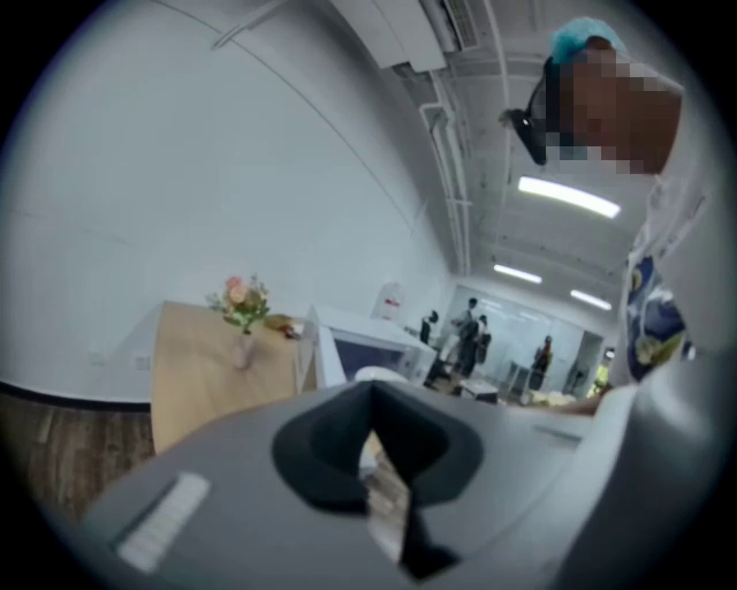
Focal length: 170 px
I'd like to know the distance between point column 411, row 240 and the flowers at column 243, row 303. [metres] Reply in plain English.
I'd say 2.32 m.
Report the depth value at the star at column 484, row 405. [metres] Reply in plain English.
I don't see the star anywhere in the frame.
